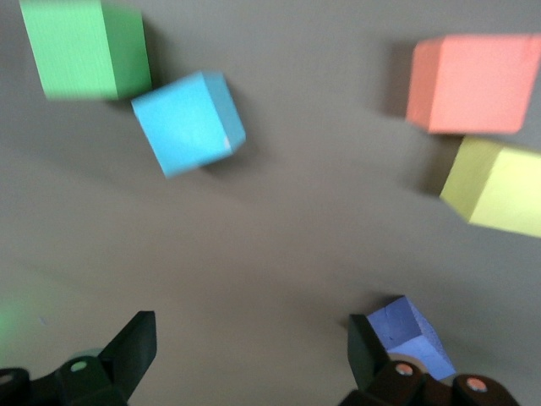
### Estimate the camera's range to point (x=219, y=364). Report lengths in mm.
421 mm

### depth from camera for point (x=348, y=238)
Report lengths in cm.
33.6 cm

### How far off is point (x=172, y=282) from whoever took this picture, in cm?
37.8 cm

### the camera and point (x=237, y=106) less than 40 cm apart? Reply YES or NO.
YES

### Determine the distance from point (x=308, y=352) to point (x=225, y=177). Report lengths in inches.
9.3 in

